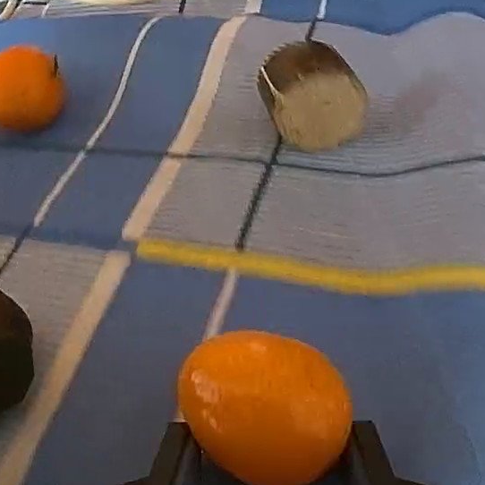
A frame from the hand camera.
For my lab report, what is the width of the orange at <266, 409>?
37 mm.
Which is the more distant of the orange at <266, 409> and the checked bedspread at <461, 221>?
The checked bedspread.
